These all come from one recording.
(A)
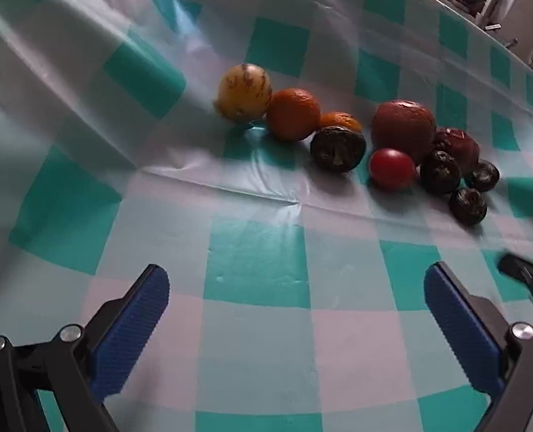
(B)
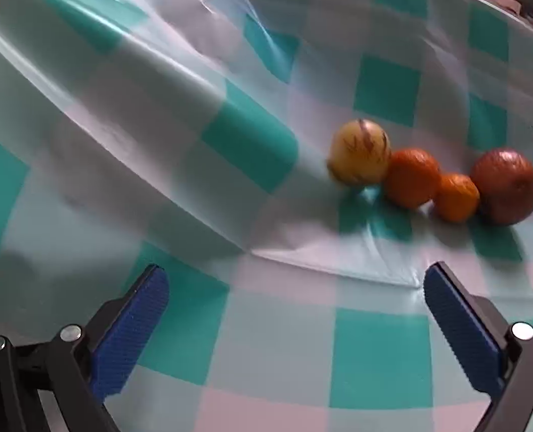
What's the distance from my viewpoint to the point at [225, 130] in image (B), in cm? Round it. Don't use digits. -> fourteen centimetres
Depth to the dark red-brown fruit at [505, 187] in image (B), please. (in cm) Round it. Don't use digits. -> nineteen centimetres
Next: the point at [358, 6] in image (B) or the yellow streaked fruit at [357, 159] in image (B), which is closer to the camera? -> the yellow streaked fruit at [357, 159] in image (B)
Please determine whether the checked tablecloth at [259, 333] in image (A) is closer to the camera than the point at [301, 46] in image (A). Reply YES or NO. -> YES
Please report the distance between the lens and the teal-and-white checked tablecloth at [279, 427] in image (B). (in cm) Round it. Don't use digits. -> twelve centimetres
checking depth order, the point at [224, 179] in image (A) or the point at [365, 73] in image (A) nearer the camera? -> the point at [224, 179] in image (A)
